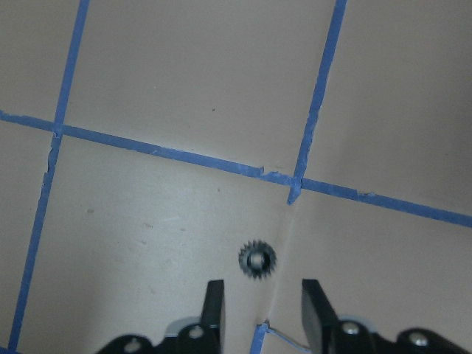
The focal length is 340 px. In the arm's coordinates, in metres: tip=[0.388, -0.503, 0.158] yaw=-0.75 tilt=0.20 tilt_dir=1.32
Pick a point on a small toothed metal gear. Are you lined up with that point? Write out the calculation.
Small toothed metal gear: at (258, 259)
Spot straight below the gripper: (268, 248)
Gap right in the picture ≈ -0.010 m
Gap up in the picture ≈ -0.011 m
Picture right, in the arm's axes = (cos(yaw), sin(yaw)) = (cos(-0.75), sin(-0.75)) = (0.732, -0.682)
Picture up, in the arm's axes = (-sin(yaw), cos(yaw)) = (0.682, 0.732)
Move = gap right × picture right + gap up × picture up = -0.010 × (0.732, -0.682) + (-0.011) × (0.682, 0.732) = (-0.015, -0.001) m
New position = tip + move = (0.388, -0.503) + (-0.015, -0.001) = (0.373, -0.504) m
Length of the move = √((-0.015)² + (-0.001)²) = 0.015 m
Lined up (within 0.02 m)? 0.015 < 0.02, so yes
